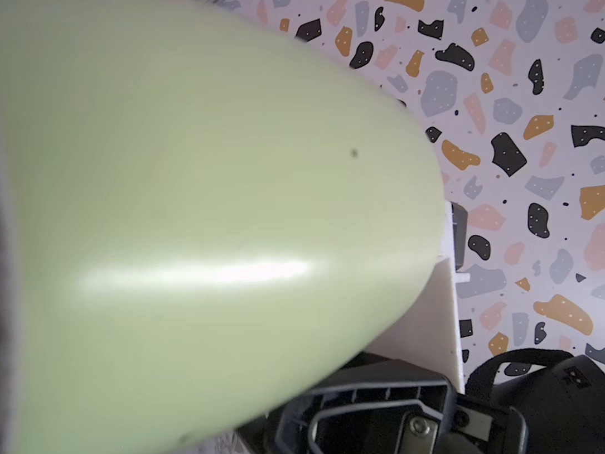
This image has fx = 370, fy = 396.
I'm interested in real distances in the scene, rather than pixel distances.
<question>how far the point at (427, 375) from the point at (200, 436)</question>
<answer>About 4.3 inches</answer>
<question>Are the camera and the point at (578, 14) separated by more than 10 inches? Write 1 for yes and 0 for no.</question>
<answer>1</answer>
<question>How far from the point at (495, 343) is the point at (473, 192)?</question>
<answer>About 8.6 inches</answer>
